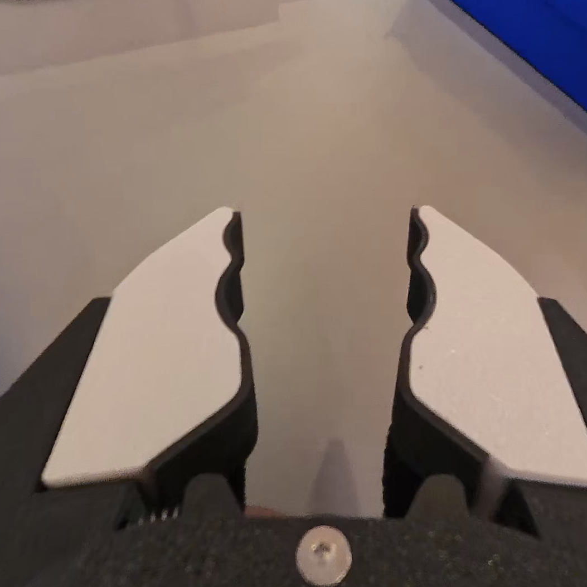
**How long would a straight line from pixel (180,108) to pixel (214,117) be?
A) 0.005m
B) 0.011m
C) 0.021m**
C)

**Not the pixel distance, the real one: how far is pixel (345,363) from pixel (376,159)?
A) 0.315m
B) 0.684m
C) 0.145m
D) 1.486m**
C)

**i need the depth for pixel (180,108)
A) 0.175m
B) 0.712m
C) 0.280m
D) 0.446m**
C)

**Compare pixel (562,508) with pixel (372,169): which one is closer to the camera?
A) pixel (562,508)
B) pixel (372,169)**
A)

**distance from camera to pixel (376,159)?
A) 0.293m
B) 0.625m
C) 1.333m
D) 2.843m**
A)

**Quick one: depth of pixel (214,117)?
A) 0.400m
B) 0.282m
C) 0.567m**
B)

